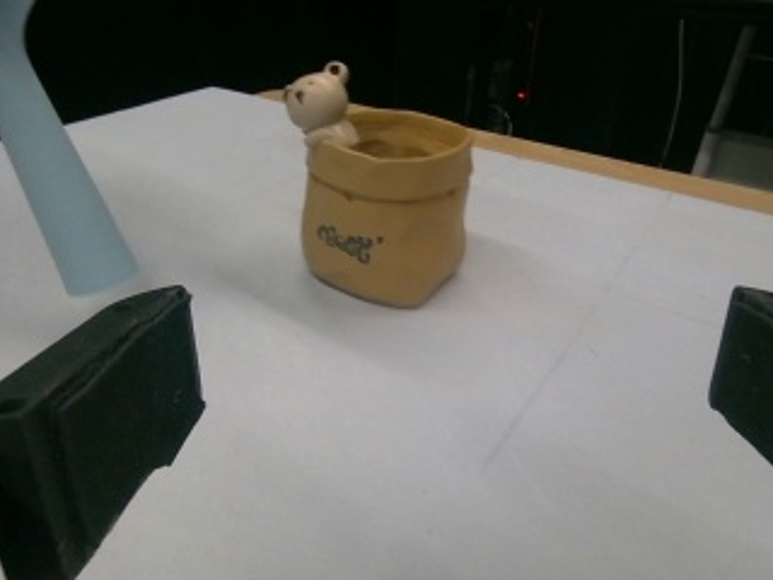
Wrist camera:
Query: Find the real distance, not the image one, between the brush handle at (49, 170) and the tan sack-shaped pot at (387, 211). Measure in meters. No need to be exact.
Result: 0.14
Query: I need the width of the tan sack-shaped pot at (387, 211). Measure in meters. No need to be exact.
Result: 0.07
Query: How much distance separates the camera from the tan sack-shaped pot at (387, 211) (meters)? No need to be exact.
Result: 0.23
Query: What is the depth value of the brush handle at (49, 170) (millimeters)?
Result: 212
